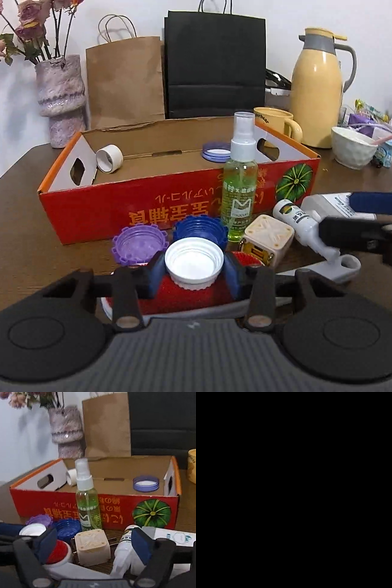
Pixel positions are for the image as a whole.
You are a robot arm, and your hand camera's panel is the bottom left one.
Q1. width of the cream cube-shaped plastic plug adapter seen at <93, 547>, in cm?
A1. 4.3

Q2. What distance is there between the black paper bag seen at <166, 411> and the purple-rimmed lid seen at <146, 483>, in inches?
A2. 9.9

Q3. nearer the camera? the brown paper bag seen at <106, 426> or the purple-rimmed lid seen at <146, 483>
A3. purple-rimmed lid

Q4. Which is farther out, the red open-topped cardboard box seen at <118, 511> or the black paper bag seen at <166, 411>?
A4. black paper bag

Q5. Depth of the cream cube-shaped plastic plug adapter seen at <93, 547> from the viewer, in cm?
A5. 22.0

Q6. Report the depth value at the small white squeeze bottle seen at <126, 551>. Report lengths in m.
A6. 0.203

